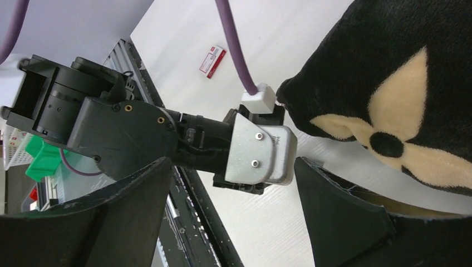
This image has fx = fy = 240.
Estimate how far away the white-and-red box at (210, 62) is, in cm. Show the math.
Real size ~ 6.7 cm
Opposite edges: (203, 74), (220, 47)
Size in the image = sqrt((220 - 203)**2 + (74 - 47)**2) = 32 px
Distance = focal length * real size / size in the image = 240 * 6.7 / 32 = 50.2 cm
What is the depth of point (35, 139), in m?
0.85
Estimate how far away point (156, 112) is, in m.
0.16
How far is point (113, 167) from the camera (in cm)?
15.5
